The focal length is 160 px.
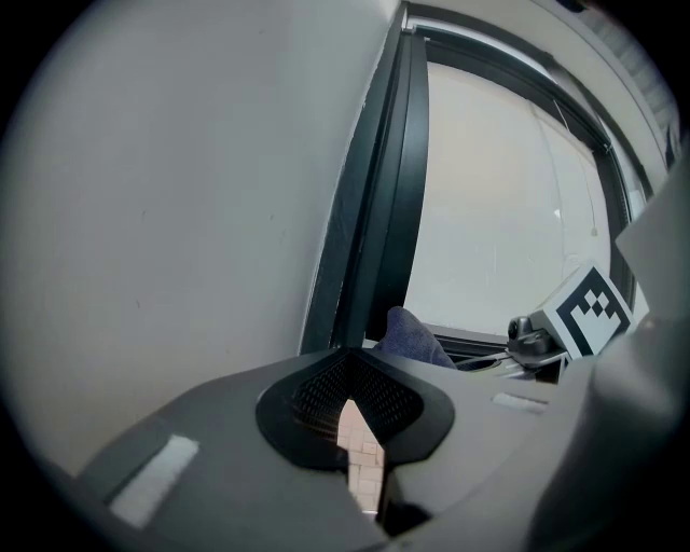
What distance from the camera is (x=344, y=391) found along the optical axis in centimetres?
9.5

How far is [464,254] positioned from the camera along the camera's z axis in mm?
237

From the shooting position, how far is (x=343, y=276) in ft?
0.566

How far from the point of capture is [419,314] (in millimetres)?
247

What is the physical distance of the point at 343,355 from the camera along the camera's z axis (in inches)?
3.82

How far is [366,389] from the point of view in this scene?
0.282 ft

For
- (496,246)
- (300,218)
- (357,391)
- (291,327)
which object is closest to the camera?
(357,391)

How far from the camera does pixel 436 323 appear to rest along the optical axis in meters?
0.243

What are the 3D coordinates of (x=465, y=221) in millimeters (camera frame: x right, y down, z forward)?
(202, -88, 237)

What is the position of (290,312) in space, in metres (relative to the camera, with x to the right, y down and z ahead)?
(-0.055, 0.039, 0.151)

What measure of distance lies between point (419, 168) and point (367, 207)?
85mm

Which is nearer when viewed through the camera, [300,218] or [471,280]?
[300,218]

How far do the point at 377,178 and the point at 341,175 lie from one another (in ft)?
0.143

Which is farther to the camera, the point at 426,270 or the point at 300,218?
the point at 426,270

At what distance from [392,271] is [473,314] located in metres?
0.192

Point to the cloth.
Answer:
(415, 336)

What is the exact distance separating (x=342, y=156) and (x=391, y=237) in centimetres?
11.4

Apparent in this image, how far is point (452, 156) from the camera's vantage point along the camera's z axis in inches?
9.38
